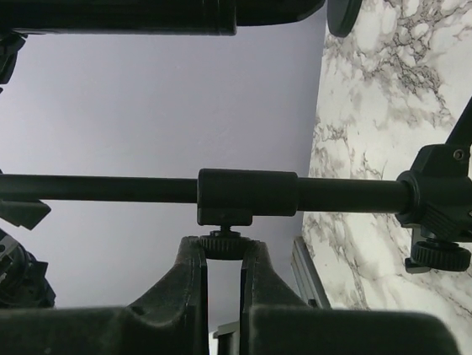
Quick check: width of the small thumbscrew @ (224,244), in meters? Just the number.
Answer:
0.011
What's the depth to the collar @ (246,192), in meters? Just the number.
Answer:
0.130
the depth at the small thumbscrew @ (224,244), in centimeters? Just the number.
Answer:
12.7
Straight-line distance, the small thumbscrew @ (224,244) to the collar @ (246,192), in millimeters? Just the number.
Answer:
22
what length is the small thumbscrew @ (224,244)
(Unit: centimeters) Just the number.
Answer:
1.9
